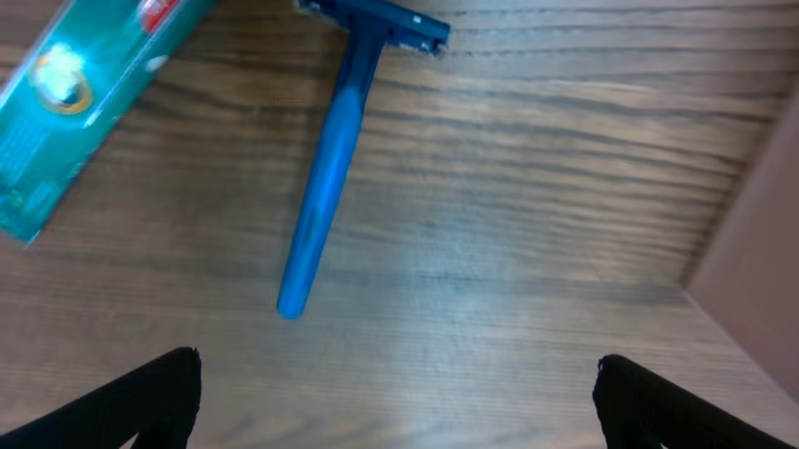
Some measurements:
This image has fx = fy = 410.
The three-part move needed to put the fingertips on the blue razor is 0.4 cm left, 7.3 cm up and 4.9 cm forward.
